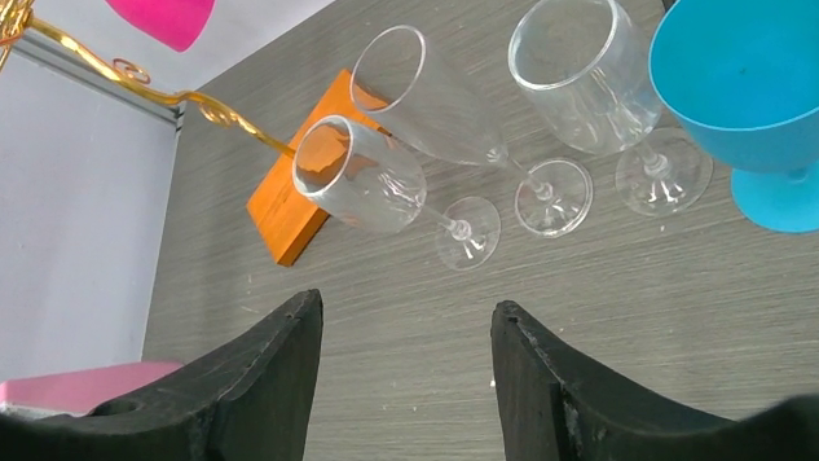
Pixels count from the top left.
**Could you work out how far sideways the hand has to go to line up with the blue goblet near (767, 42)? [centimetres]**
18.2 centimetres to the right.

**Is the gripper going to be short of the blue goblet even after moving 11 centimetres in the direction it points?**
Yep.

